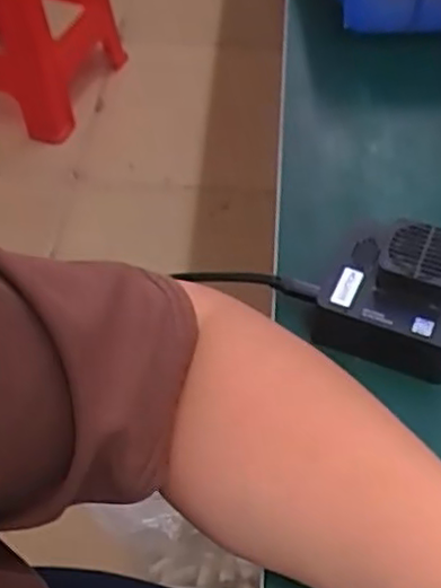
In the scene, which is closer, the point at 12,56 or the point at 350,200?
the point at 350,200

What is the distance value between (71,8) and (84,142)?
342mm

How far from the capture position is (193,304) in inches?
13.01

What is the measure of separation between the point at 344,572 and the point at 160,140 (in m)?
1.507

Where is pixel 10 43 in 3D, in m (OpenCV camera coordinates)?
(-0.423, -0.503, 1.597)

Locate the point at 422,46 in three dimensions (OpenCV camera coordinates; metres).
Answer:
(0.156, -0.188, 0.576)

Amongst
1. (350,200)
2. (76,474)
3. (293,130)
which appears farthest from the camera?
(293,130)

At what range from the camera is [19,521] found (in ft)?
0.978

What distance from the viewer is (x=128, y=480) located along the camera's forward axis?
1.009 feet

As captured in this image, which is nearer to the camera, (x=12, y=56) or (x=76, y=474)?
(x=76, y=474)

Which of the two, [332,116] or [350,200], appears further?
[332,116]

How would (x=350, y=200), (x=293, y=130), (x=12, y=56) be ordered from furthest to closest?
(x=12, y=56), (x=293, y=130), (x=350, y=200)

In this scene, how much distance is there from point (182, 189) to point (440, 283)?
47.73 inches

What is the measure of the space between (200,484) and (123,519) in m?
0.413

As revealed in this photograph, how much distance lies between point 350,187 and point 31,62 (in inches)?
50.09

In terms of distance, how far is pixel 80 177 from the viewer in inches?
62.64

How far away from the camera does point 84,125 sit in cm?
169.7

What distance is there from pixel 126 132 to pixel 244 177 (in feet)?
1.110

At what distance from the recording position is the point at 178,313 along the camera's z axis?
1.056 ft

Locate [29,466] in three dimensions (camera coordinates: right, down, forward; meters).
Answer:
(-0.066, 0.061, 0.257)

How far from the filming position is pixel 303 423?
281mm

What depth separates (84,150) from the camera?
164.3cm

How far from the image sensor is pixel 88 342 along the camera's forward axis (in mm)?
276
